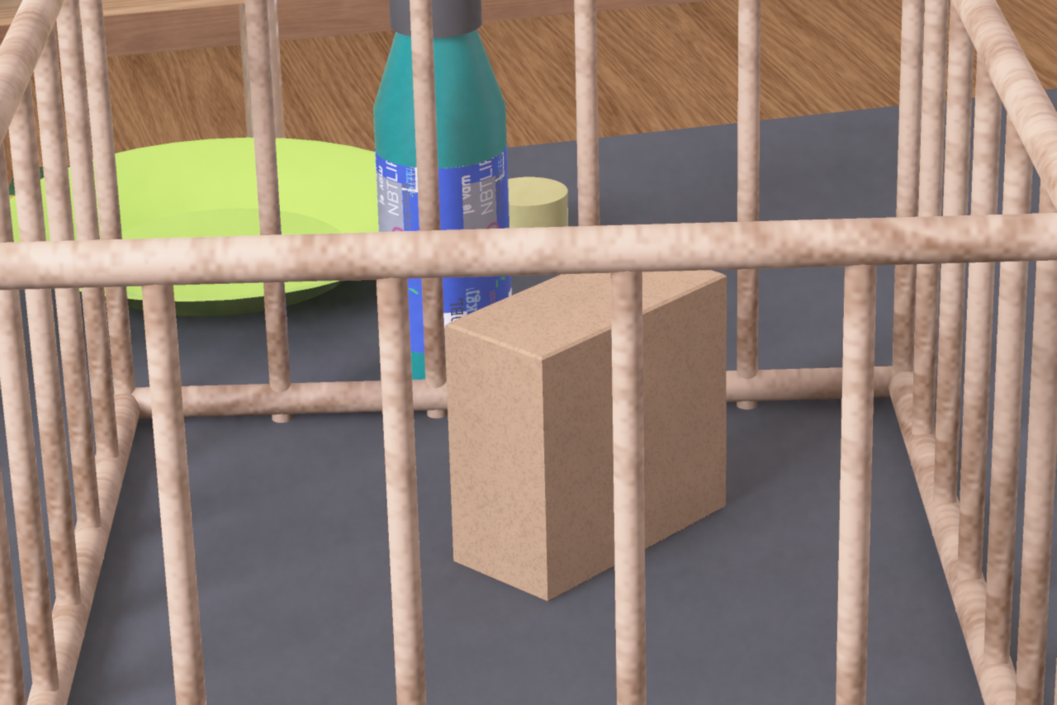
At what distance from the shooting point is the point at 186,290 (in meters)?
1.072

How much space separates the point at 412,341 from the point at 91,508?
15.0cm

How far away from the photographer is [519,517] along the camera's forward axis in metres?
0.853

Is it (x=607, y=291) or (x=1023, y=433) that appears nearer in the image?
(x=607, y=291)

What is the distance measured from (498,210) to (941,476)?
0.185 m

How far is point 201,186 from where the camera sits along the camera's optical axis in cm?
115.4

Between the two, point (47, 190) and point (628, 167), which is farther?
point (628, 167)

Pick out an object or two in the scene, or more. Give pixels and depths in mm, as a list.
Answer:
- box [562,424]: 840 mm

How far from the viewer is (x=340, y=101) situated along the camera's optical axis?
4152 mm

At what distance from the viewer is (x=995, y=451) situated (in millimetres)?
771

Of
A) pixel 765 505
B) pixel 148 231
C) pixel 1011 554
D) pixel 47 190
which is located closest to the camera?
pixel 1011 554

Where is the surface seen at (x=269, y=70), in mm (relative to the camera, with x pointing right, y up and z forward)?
(-81, 89, 928)

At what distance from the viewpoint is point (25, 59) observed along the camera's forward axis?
2.516ft

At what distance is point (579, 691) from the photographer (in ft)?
2.659

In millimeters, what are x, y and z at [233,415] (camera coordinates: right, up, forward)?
(-97, -21, 974)

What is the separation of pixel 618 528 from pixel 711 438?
0.229 metres

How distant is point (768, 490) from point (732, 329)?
12.7 cm

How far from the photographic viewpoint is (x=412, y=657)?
0.681 m
